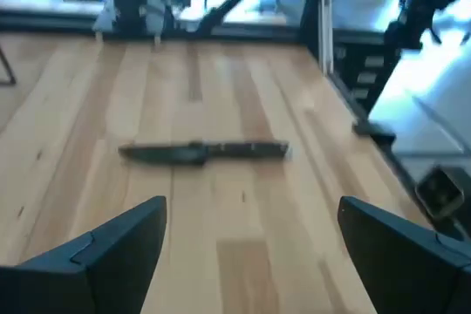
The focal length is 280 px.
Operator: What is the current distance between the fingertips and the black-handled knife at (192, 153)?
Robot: 21.8 centimeters.
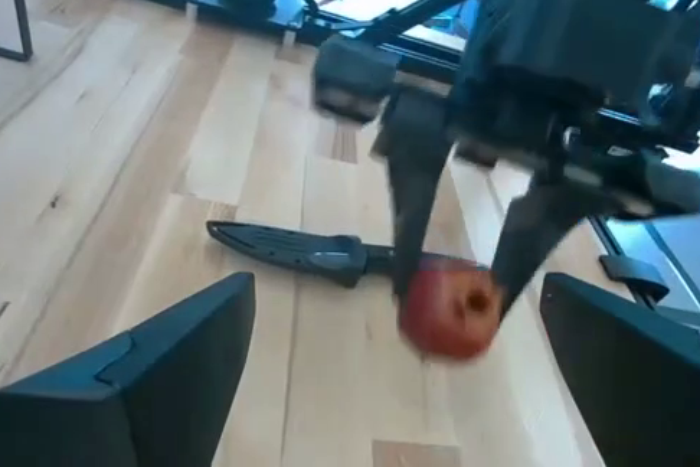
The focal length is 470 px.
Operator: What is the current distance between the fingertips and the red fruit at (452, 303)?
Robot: 8.4 centimeters.
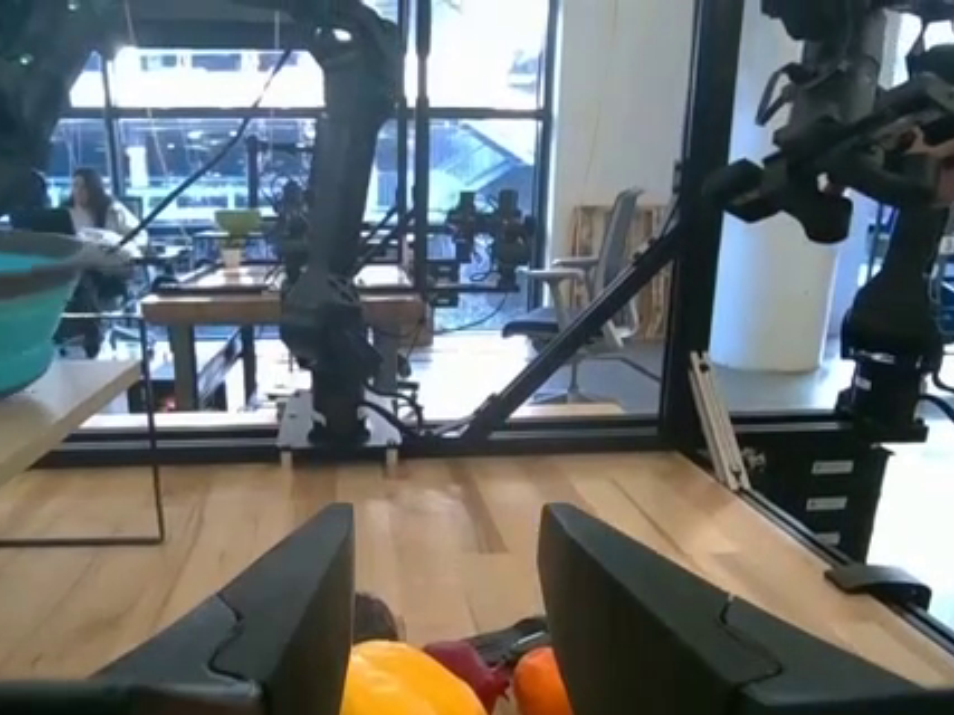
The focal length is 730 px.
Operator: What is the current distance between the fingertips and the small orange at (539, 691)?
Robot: 28.6 centimeters.
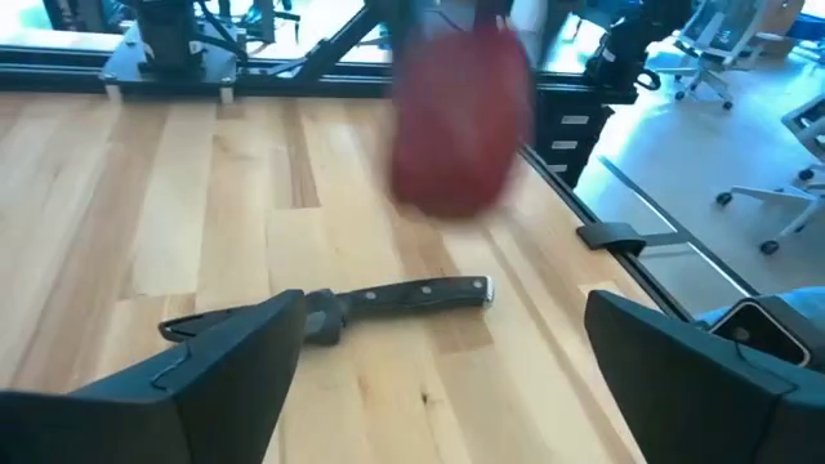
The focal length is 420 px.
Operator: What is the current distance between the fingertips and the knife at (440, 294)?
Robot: 16.4 centimeters.
